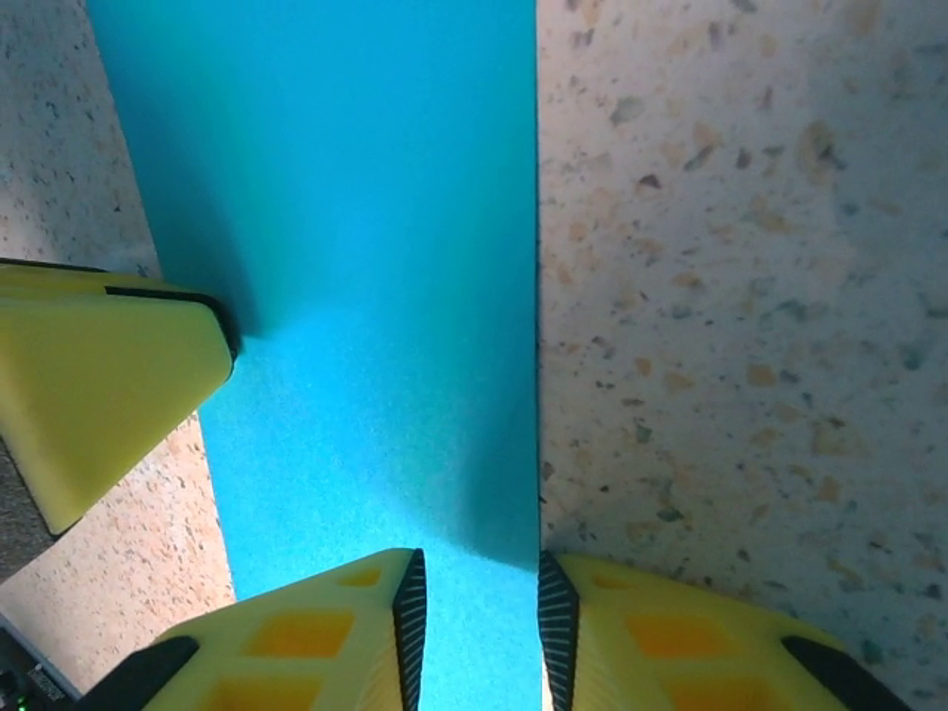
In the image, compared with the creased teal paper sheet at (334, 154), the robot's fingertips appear lower.
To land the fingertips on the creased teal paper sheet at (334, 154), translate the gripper 2 centimetres left, 6 centimetres up and 3 centimetres forward.
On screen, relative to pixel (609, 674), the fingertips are higher.
